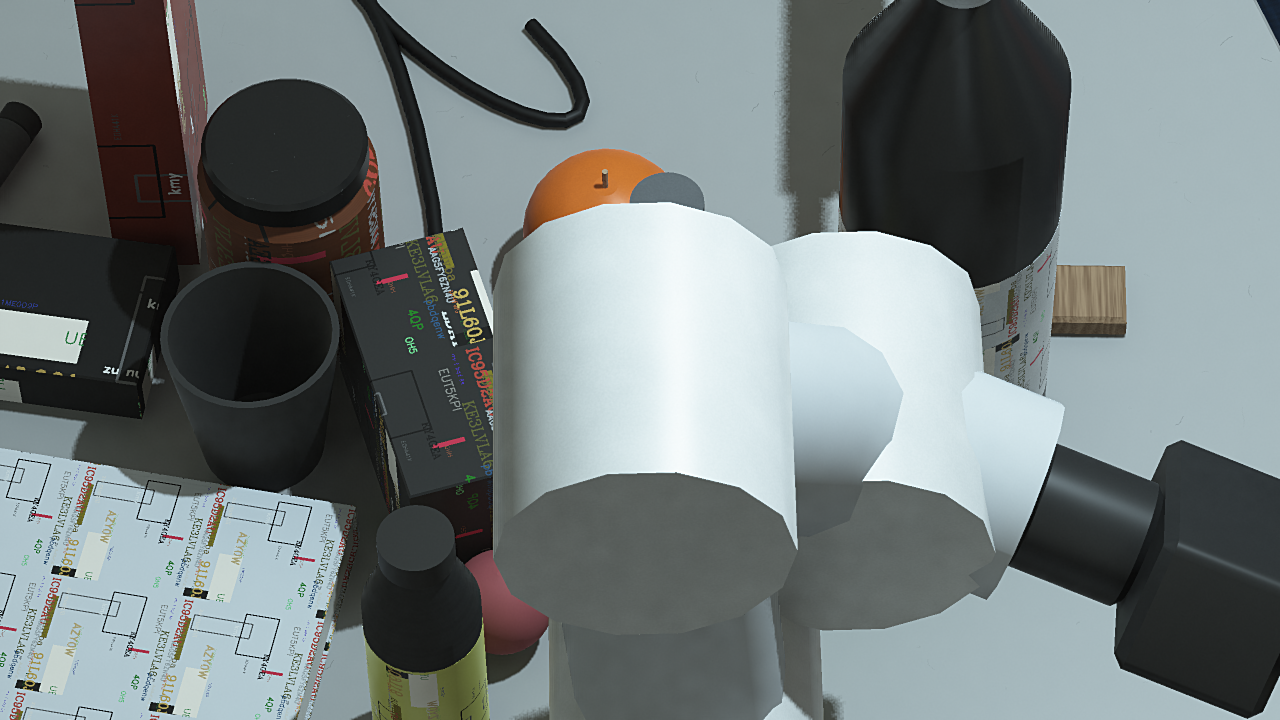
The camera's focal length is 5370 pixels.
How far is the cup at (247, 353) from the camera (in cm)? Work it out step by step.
Physical span ≈ 9.7 cm
Edge pixels: (229, 485), (260, 261)
Apparent span = √((260 − 229)² + (485 − 261)²) = 226 px
Distance from the camera = focal length × physical span / apparent span = 5370 × 9.7 / 226 = 230.5 cm
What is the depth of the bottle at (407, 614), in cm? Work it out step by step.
Physical span ≈ 4.6 cm
Edge pixels: (362, 618), (481, 610)
Apparent span = √((481 − 362)² + (618 − 610)²) = 119 px
Distance from the camera = focal length × physical span / apparent span = 5370 × 4.6 / 119 = 207.6 cm
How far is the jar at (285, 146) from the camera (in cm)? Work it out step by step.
Physical span ≈ 8.0 cm
Edge pixels: (279, 79), (296, 269)
Apparent span = √((296 − 279)² + (269 − 79)²) = 191 px
Distance from the camera = focal length × physical span / apparent span = 5370 × 8.0 / 191 = 224.9 cm
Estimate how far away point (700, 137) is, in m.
2.339
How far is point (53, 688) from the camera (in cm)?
215.3
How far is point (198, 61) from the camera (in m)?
2.309
